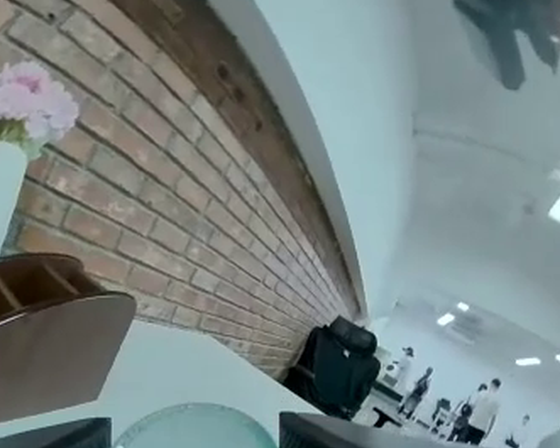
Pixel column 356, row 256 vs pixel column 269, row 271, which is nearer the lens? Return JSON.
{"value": "pixel column 269, row 271"}

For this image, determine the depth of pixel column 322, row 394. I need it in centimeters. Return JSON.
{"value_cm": 132.1}

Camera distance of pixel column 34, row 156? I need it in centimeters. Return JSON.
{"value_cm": 20.9}

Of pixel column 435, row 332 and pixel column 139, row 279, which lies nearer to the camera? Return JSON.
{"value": "pixel column 139, row 279"}

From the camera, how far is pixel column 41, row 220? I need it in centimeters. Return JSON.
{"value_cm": 30.6}

